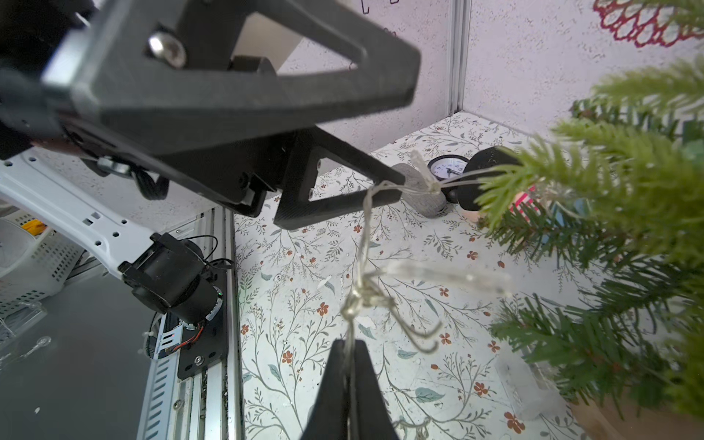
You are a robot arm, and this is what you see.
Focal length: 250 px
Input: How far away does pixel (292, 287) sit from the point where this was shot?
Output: 43 centimeters
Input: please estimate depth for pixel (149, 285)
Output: 32 centimeters
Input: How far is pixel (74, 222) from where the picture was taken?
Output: 29 centimeters
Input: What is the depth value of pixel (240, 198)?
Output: 12 centimeters
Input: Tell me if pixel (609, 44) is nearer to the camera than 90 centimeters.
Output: Yes
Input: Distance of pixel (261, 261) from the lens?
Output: 49 centimeters
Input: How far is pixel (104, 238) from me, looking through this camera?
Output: 30 centimeters
